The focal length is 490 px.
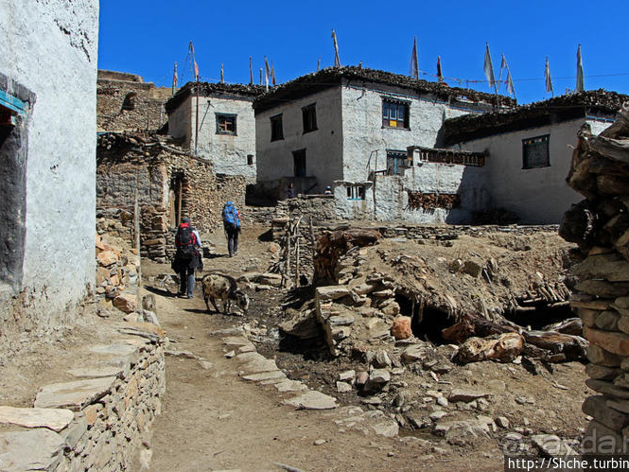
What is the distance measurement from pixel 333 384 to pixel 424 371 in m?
1.34

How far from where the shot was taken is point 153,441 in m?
5.12

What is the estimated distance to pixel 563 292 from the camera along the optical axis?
1177cm

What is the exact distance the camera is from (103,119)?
31.3m

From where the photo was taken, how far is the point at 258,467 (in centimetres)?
480

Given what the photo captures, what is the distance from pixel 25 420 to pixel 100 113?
32550 millimetres

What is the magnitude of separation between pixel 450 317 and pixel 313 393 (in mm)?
3555

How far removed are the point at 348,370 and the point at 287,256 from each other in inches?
277

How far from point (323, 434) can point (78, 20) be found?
5.60m

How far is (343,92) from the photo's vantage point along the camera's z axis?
894 inches

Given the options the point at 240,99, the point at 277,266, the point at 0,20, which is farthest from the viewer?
the point at 240,99

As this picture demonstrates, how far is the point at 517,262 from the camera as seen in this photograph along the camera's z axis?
1189 centimetres

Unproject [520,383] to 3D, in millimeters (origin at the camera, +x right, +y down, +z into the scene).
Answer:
(2935, 2101, 6989)

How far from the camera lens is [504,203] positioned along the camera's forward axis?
23.8 metres

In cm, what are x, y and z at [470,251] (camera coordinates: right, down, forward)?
(370, 36, 1163)

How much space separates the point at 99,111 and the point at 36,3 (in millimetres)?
29981

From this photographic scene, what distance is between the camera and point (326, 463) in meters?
4.96

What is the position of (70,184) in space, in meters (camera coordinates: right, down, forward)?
(-2.75, -0.58, 5.45)

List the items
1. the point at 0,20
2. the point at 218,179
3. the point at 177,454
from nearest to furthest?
the point at 0,20 → the point at 177,454 → the point at 218,179

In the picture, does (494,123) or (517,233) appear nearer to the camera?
(517,233)

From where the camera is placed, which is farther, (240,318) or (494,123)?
(494,123)

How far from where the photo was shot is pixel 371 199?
2140 centimetres

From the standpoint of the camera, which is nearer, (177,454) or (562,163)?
(177,454)
